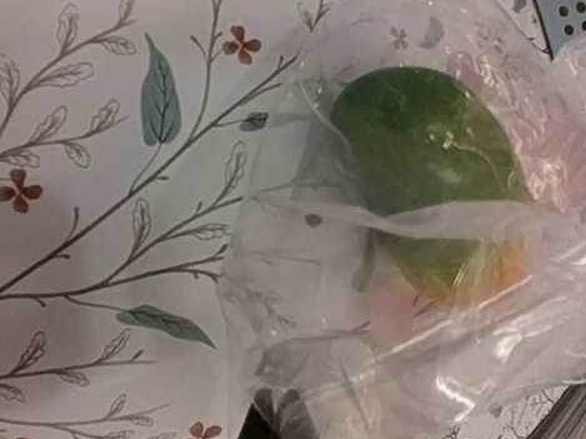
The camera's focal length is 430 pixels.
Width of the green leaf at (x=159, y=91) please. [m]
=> 0.011 m
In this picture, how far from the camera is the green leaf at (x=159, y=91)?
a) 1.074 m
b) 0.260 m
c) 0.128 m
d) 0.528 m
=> c
